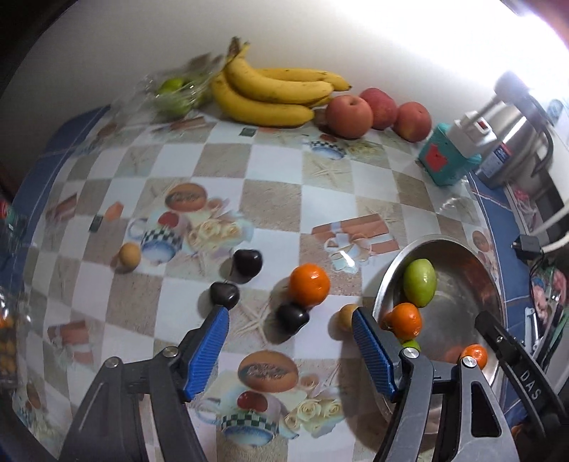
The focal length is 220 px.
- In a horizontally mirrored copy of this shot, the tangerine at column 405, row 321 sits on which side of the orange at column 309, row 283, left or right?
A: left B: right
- A
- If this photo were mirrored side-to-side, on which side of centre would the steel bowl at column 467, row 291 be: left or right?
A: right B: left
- B
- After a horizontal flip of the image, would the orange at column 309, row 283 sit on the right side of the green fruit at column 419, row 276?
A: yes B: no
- A
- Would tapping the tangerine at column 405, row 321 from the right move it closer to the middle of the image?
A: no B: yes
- B
